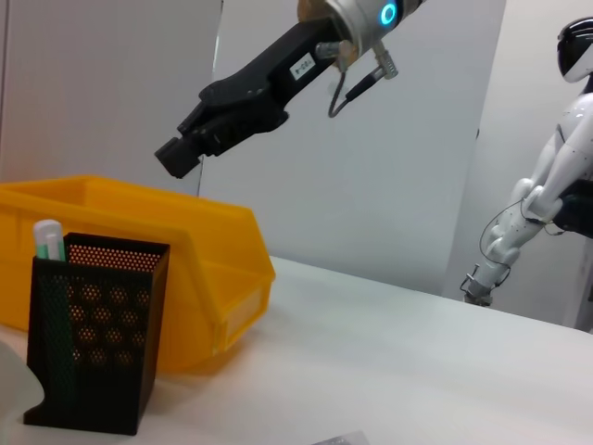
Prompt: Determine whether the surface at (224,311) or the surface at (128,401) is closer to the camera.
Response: The surface at (128,401).

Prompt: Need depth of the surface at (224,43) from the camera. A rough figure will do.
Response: Approximately 861 millimeters.

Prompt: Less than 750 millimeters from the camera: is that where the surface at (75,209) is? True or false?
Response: True.

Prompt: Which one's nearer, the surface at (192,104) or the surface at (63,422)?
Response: The surface at (63,422).

